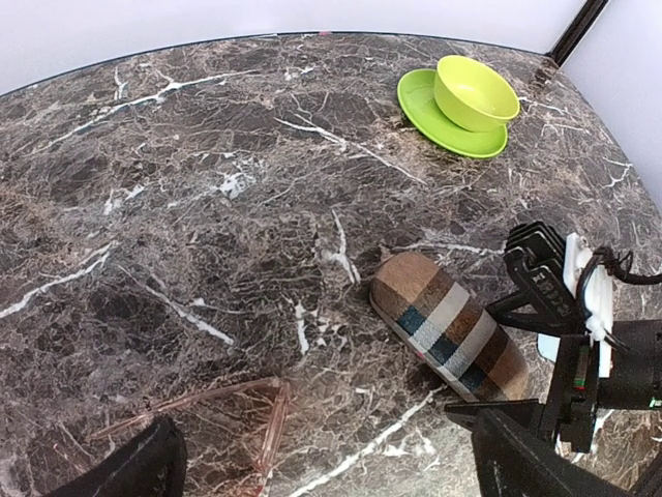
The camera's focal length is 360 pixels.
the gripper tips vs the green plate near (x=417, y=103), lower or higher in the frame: Lower
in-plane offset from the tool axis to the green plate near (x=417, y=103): Right 109 millimeters and up 89 millimeters
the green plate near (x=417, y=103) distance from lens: 389 millimeters
